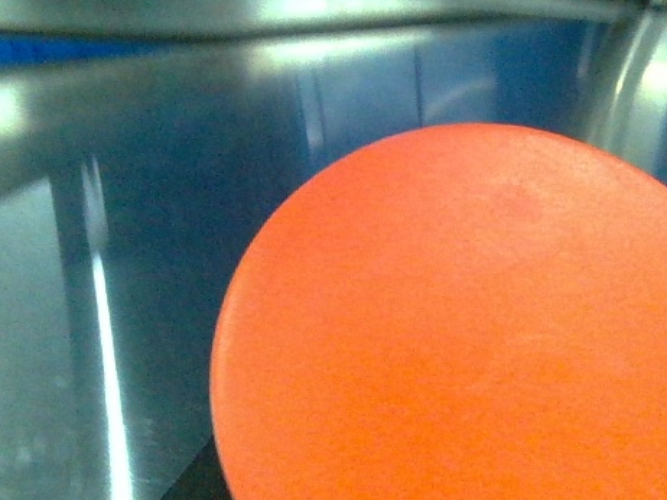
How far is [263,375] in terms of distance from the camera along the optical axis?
66 mm

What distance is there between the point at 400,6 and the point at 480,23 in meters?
0.063

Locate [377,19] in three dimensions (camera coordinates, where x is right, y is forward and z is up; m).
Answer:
(0.031, 0.410, 0.163)

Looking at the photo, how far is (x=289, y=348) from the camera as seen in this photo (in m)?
0.067

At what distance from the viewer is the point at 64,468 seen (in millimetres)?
209

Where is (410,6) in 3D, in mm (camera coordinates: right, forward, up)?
(55, 411, 174)

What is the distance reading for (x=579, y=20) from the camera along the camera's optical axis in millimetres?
436

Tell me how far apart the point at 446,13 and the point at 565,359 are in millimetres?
407

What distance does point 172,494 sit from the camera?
0.075m

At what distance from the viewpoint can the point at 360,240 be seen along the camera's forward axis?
71 millimetres

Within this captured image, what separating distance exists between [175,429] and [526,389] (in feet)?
0.595

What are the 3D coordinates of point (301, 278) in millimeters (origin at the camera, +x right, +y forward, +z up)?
(-4, 70, -3)

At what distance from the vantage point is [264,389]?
6.5 cm

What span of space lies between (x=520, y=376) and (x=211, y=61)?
1.156 ft

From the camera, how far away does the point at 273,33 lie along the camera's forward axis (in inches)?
15.67

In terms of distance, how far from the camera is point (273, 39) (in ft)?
1.292
